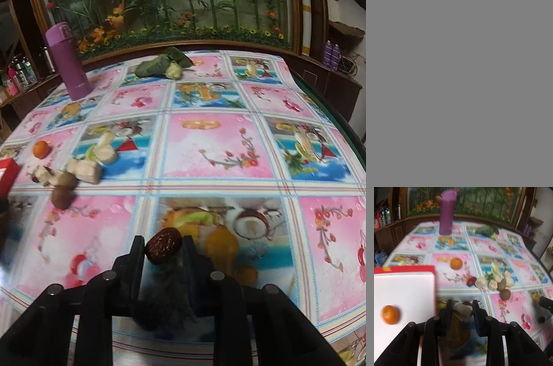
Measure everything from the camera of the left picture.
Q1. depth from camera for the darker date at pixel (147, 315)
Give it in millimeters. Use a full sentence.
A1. The z-distance from the camera to the darker date at pixel (147, 315) is 116 mm.

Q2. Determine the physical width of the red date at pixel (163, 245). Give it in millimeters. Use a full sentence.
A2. To fit around the red date at pixel (163, 245), the fingers should spread 20 mm.

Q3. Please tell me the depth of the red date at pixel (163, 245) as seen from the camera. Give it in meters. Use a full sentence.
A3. Relative to the camera, the red date at pixel (163, 245) sits at a depth of 0.119 m.

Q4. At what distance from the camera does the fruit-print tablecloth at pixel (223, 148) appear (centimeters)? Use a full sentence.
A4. Relative to the camera, the fruit-print tablecloth at pixel (223, 148) sits at a depth of 20.5 cm.

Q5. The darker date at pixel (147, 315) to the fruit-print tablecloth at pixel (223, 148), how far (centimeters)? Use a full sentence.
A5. The distance separating the darker date at pixel (147, 315) and the fruit-print tablecloth at pixel (223, 148) is roughly 19.0 cm.

